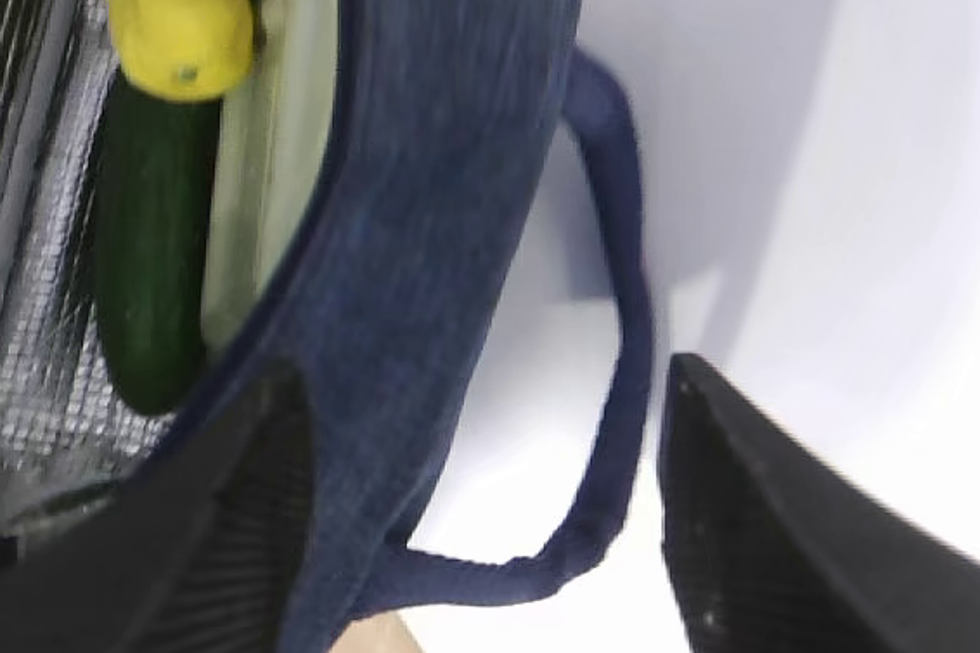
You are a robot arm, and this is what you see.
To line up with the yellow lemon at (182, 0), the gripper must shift left.
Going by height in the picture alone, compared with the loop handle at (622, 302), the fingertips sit lower.
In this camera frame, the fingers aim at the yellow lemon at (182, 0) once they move up.
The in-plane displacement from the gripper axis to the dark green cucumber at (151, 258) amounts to 113 mm to the left and 60 mm down.
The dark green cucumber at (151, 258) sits 218 mm from the gripper's fingertips.
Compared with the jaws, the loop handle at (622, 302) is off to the right.
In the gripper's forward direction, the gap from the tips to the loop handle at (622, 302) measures 116 mm.
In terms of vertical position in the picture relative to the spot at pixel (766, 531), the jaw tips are further up.
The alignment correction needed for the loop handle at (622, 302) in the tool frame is 44 mm to the right and 47 mm down.
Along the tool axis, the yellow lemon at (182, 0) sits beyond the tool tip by 164 mm.
